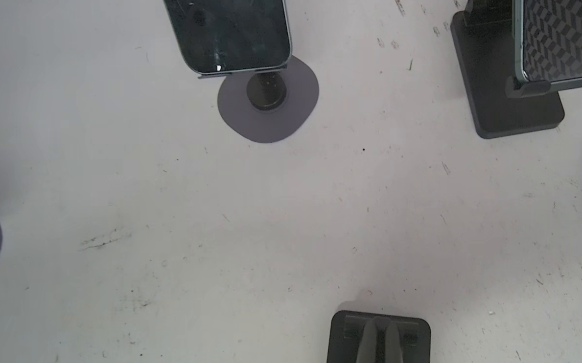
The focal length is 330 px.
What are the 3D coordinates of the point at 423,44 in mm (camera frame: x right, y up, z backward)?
(120, 115, -293)

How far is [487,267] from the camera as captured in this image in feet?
0.682

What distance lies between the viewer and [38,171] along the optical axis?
12.93 inches

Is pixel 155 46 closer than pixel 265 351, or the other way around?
pixel 265 351

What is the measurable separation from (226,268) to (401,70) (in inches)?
8.40

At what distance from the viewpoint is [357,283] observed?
227 millimetres

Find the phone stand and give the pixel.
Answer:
(377, 361)

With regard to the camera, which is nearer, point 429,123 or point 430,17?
point 429,123

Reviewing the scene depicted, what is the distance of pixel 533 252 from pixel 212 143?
0.872ft

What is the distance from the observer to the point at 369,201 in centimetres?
24.9

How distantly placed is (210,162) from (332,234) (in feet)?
0.387

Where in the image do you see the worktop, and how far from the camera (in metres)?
[112,356], 0.251 metres

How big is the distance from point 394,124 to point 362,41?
8.5 cm

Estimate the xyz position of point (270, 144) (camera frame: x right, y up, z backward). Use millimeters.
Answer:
(-13, 27, -288)

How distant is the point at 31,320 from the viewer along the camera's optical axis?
27.7 cm

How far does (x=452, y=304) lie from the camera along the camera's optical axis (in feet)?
0.673

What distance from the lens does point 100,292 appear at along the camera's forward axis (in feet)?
0.894

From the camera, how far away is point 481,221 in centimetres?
22.1

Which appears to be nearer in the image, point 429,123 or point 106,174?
point 429,123
